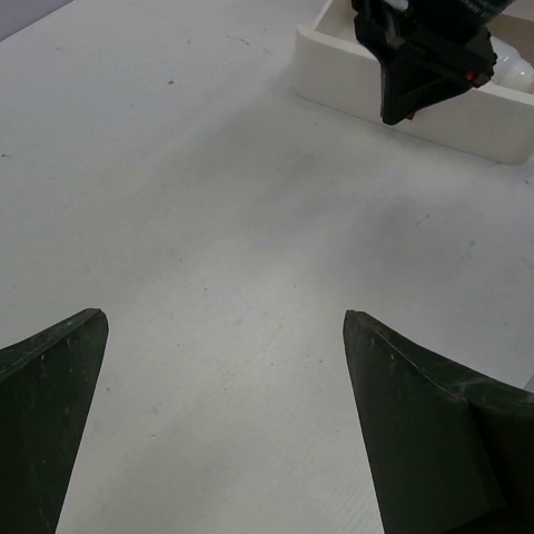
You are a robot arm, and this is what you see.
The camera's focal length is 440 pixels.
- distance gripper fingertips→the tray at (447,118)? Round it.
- Estimated at 40 cm.
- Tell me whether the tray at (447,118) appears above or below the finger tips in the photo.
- In the photo, the tray at (447,118) is above the finger tips.
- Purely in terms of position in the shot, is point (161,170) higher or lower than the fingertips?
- In the shot, point (161,170) appears higher than the fingertips.
